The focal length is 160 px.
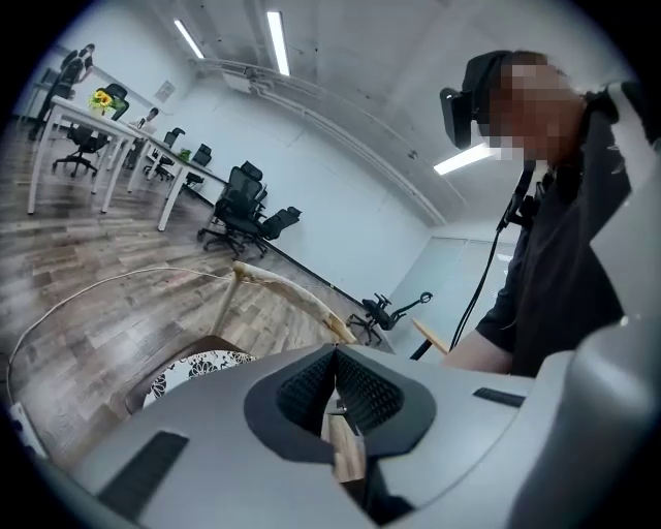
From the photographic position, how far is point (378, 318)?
81.62 inches

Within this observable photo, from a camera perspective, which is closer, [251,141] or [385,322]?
[385,322]

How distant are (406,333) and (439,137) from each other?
145.85 inches

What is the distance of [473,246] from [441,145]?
2.05m

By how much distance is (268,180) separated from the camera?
2.96 metres

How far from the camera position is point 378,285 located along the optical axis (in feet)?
11.86

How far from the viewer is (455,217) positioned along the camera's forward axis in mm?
2828

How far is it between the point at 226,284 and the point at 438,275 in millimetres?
3199

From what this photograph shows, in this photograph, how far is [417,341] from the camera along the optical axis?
7.046 ft

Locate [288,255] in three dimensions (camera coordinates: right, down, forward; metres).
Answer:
(-0.969, -0.227, 3.308)

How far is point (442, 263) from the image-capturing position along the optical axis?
2606mm

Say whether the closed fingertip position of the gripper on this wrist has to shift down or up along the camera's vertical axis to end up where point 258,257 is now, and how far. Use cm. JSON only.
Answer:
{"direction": "up", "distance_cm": 18.9}

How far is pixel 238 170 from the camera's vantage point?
1673 millimetres

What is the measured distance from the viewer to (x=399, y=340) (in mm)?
2478

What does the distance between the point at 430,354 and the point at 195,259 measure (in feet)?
9.66

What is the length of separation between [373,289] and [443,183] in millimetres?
2917

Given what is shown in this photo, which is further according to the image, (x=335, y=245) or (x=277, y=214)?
(x=335, y=245)

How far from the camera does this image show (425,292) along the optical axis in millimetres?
2021

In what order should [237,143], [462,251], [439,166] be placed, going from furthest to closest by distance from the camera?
[237,143] > [462,251] > [439,166]

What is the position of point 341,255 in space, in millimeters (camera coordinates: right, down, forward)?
(177, -230, 3417)

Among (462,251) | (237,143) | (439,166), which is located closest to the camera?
(439,166)

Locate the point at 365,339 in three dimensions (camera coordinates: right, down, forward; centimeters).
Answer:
(46.9, 108.4, 215.8)

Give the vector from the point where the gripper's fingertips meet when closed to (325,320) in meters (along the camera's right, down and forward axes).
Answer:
(-0.030, 0.105, 0.327)

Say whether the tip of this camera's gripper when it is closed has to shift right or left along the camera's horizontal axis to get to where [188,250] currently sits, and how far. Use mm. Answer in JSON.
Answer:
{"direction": "left", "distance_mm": 1485}

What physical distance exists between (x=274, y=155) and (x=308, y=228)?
1836mm

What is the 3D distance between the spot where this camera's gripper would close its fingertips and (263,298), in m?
1.61
